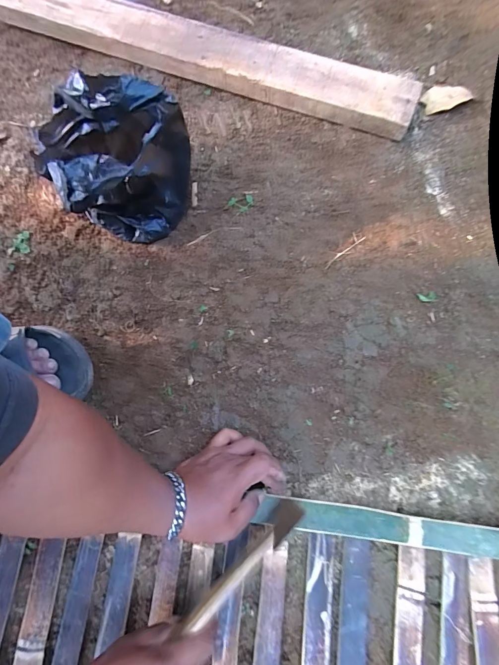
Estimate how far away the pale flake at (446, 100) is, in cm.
55.9
